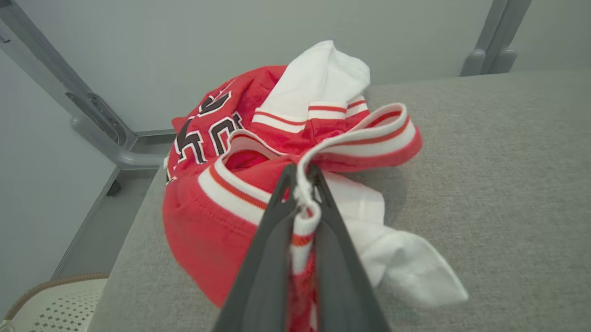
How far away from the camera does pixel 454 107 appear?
0.781 feet

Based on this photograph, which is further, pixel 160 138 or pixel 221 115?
pixel 160 138

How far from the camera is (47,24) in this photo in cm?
51.1

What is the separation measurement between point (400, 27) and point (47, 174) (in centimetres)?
82.7

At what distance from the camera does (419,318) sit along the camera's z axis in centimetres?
13.9

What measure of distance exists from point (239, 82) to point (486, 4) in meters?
0.513

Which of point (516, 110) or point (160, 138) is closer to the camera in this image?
point (516, 110)

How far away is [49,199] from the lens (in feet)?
1.687

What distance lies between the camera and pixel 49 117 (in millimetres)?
517

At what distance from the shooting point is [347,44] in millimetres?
519

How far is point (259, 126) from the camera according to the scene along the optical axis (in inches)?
8.34

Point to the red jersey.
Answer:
(199, 231)

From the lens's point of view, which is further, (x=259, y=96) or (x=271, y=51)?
(x=271, y=51)

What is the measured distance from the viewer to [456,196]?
0.584ft

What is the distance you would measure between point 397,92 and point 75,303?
0.677 m

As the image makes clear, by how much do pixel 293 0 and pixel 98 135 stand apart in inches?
23.74

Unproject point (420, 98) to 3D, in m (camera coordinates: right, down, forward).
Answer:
(0.134, -0.072, 0.255)

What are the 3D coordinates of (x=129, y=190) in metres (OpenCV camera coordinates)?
(-0.524, 0.077, 0.755)
